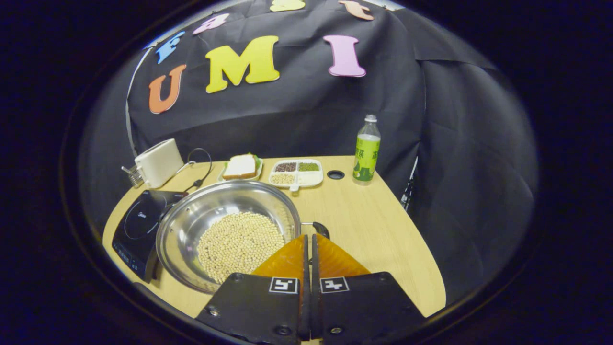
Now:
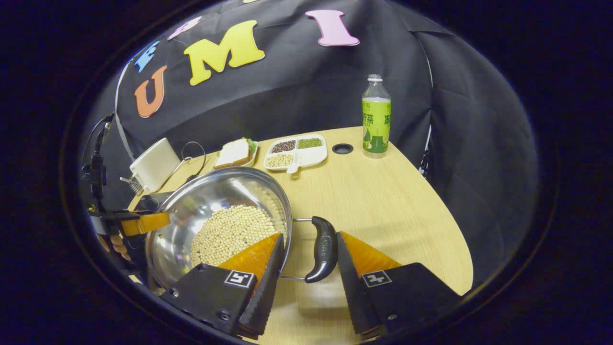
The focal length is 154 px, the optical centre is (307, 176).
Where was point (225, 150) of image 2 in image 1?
[232, 162]
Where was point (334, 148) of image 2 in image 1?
[329, 174]
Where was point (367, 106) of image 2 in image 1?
[360, 142]
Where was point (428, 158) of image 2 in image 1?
[412, 186]
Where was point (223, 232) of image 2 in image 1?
[232, 232]
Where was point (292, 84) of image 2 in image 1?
[299, 110]
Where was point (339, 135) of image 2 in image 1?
[333, 162]
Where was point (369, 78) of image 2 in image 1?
[366, 119]
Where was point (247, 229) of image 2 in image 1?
[255, 232]
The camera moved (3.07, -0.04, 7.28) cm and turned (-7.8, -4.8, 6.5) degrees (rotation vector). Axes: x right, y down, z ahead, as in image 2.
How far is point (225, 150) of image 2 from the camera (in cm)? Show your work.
Match in image 1: (232, 162)
Lens distortion: too large to triangulate
Estimated depth ≈ 43.9 cm
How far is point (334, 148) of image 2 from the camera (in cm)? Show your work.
Match in image 1: (329, 174)
Lens distortion: small
Without the rotation = (329, 174) rotated by (7.8, 4.8, -6.5) degrees = (341, 149)
Shift in x = 341 - 334 = 7 px, too small to triangulate
Estimated depth ≈ 39.4 cm
